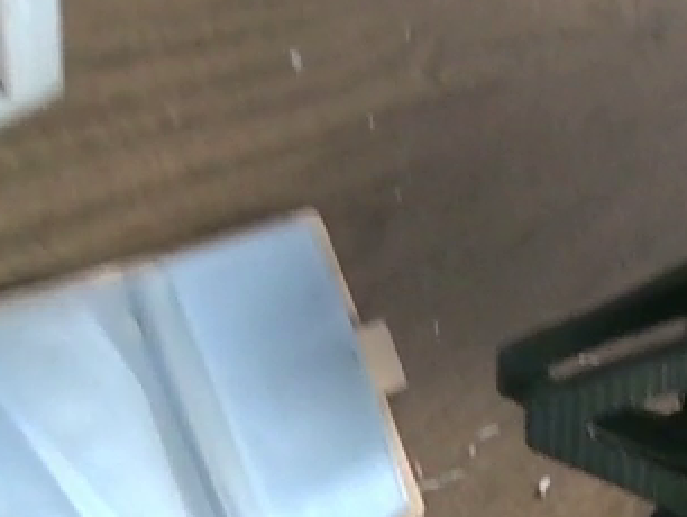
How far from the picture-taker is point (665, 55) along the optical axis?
1.622ft

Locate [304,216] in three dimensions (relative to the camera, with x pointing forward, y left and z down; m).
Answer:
(0.277, 0.012, -0.012)

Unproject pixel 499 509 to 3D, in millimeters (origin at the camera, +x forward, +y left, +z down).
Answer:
(311, -56, 90)

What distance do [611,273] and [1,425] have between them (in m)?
0.289

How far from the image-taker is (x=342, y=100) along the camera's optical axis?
12.29 inches

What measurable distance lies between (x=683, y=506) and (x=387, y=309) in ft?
0.414

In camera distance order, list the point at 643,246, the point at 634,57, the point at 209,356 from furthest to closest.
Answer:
the point at 634,57 > the point at 643,246 > the point at 209,356

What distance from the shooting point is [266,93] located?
0.948 feet

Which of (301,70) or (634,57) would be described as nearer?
(301,70)

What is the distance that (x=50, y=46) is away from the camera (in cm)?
19.6

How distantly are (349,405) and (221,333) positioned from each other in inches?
1.86

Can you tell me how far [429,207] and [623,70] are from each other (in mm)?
186

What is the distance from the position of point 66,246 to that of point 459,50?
0.198 m

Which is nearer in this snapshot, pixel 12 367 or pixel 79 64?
pixel 12 367

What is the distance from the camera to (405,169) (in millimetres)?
325

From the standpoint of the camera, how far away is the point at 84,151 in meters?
0.239

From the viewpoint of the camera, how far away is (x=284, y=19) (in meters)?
0.303

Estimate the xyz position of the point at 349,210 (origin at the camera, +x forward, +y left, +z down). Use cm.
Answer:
(30.0, -0.2, -1.6)

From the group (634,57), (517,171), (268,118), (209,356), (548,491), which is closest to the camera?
(209,356)

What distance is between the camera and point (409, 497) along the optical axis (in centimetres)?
27.3

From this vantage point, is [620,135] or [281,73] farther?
[620,135]

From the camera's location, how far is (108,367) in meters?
0.216

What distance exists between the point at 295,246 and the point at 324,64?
79 millimetres
